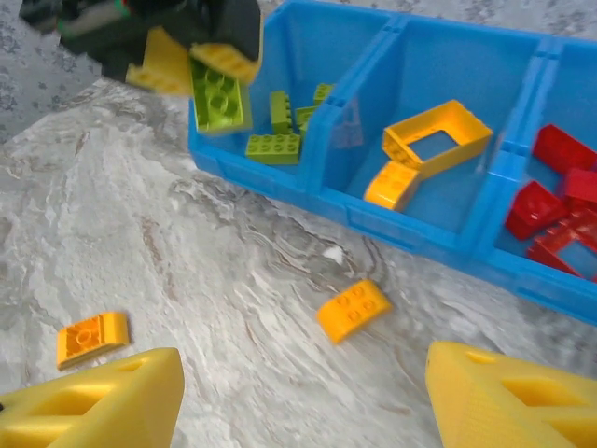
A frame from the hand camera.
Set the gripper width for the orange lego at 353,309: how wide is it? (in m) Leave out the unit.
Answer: 0.03
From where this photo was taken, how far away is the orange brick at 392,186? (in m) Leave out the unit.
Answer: 0.36
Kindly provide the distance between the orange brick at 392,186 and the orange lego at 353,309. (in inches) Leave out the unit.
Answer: 5
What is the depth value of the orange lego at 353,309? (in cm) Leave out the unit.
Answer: 31
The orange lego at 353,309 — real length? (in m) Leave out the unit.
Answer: 0.06
